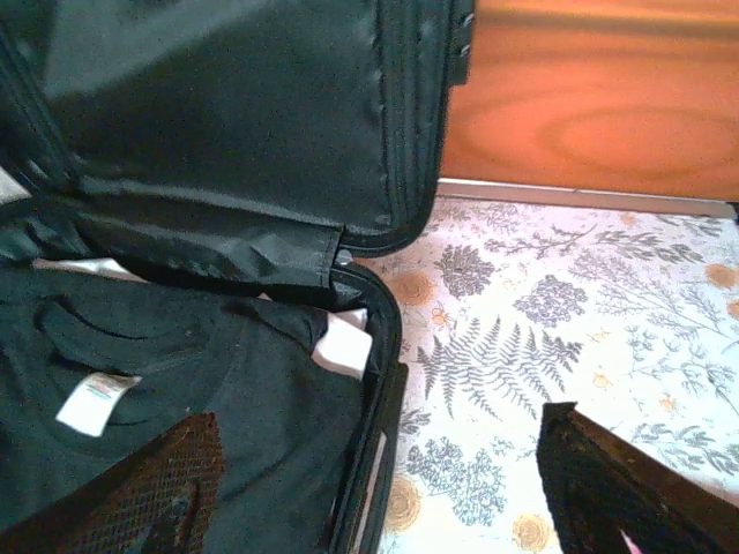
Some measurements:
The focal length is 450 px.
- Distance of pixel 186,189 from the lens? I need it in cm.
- Looks like 36.7 centimeters.
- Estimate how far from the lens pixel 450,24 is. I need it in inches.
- Maybe 9.9 inches.
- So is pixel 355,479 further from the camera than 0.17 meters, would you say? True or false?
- true
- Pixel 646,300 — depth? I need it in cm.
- Close to 44.0 centimeters.
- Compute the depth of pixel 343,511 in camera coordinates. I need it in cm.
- About 25.6 centimeters.
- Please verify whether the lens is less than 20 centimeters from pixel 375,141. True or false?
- false
